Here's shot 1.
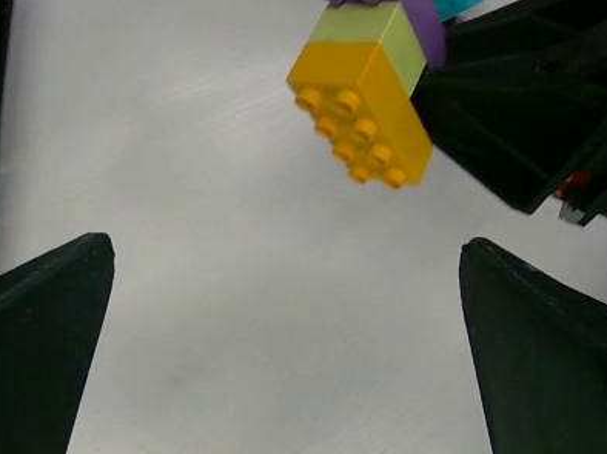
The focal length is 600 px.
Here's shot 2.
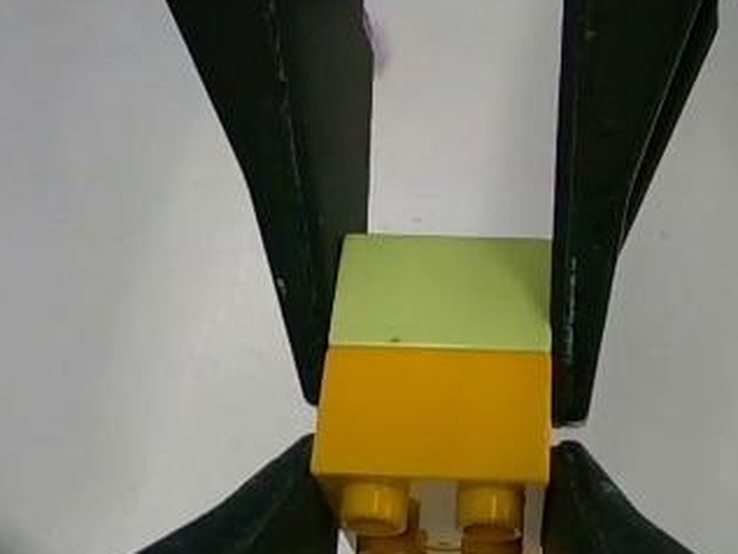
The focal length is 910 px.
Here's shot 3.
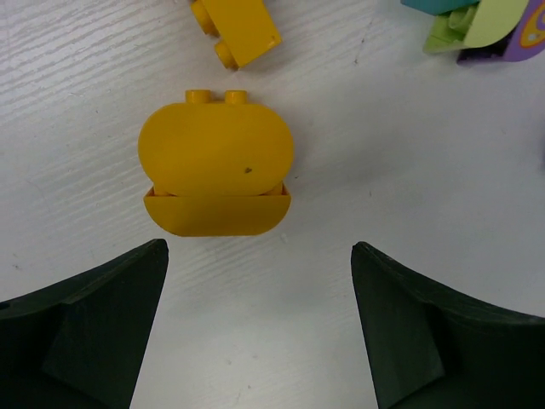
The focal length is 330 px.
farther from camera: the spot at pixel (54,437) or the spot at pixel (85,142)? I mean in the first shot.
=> spot at pixel (85,142)
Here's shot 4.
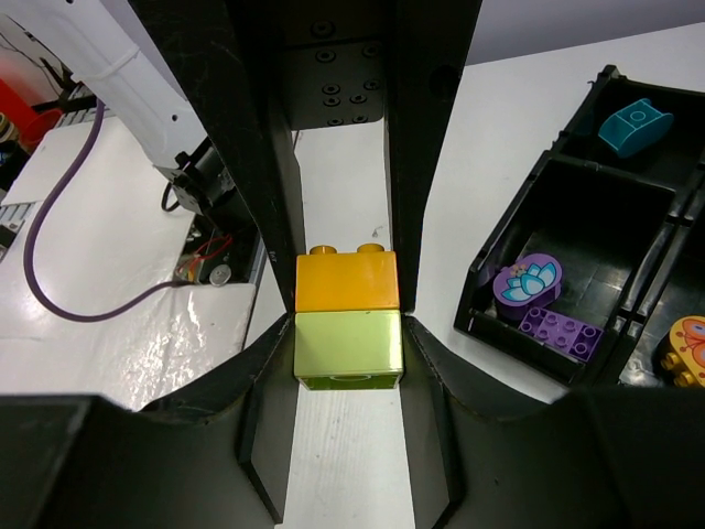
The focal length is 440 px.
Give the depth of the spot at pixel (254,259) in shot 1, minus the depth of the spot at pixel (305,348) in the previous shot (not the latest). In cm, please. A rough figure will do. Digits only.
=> 16
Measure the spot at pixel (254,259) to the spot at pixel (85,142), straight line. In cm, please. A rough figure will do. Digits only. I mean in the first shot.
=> 12
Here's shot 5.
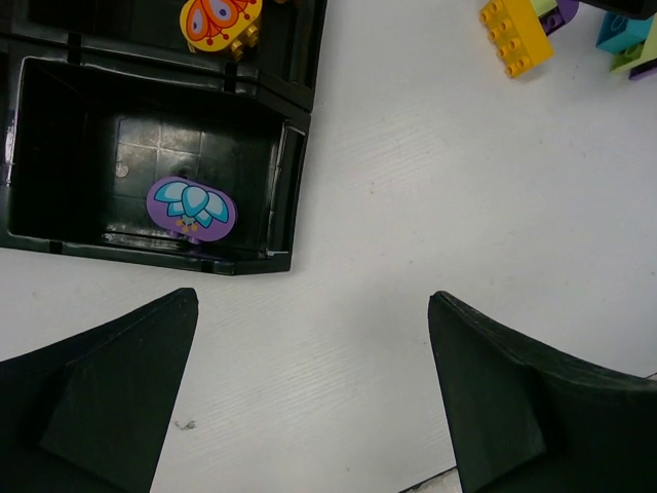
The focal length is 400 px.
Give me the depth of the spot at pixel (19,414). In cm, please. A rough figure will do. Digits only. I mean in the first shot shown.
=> 11
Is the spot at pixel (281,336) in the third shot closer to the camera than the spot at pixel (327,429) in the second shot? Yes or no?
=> No
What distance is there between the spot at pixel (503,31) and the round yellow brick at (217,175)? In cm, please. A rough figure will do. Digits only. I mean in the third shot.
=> 13
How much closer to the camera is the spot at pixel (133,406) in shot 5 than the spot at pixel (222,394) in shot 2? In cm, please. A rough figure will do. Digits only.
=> 31
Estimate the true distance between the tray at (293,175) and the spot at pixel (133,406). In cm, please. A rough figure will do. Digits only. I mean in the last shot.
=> 22
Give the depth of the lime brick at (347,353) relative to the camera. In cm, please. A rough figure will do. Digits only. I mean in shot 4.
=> 13
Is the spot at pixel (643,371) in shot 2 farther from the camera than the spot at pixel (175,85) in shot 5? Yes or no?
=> Yes
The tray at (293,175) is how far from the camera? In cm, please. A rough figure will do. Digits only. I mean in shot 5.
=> 29
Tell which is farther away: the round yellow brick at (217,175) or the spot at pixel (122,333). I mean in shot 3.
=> round yellow brick at (217,175)
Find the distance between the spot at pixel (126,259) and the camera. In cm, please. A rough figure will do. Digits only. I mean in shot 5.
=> 24
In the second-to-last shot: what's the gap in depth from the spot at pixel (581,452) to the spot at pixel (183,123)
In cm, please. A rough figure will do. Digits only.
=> 40
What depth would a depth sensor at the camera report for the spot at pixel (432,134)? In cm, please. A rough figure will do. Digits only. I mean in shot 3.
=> 17
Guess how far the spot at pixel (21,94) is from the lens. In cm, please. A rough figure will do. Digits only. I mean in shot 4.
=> 280
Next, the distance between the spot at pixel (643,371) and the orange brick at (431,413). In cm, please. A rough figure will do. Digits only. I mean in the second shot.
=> 35
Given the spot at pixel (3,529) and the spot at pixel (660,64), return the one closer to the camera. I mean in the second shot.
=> spot at pixel (660,64)
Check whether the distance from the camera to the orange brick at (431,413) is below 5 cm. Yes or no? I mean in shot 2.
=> No
